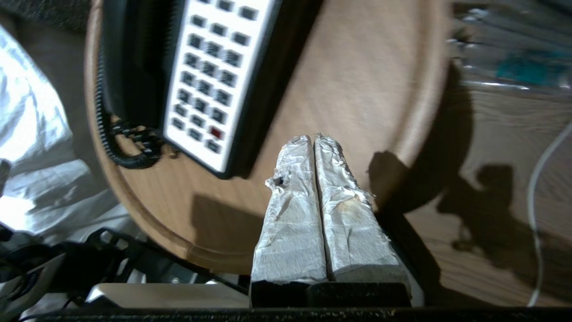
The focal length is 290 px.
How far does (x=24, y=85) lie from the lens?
1.449 feet

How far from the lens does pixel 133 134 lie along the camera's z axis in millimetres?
287

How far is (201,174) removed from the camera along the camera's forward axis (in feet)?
0.97

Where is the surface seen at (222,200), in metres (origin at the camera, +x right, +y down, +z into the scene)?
(-0.063, 0.037, 0.286)

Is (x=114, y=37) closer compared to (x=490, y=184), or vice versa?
(x=114, y=37)

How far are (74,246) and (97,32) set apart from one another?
1.294 ft

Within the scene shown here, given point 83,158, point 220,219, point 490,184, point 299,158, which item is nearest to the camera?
point 299,158

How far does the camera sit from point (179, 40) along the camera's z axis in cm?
23.2

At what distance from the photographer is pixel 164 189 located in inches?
12.79

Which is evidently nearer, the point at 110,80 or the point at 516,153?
the point at 110,80

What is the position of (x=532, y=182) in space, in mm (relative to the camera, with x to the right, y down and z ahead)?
(554, 44, 639)

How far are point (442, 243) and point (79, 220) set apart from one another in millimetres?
876

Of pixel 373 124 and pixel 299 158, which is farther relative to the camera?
pixel 373 124

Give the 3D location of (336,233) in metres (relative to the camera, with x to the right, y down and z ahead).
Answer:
(0.014, 0.020, 0.082)

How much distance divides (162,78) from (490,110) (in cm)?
71.5

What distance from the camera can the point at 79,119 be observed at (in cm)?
54.1

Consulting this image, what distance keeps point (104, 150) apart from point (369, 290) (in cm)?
39.1

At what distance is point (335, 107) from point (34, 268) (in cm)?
52.4

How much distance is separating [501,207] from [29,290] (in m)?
0.94

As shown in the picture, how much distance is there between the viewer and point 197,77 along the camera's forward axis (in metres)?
0.23

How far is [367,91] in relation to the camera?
0.20m

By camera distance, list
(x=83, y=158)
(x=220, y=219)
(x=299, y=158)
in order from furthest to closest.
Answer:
(x=83, y=158)
(x=220, y=219)
(x=299, y=158)

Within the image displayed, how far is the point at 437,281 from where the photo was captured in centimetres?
76.7
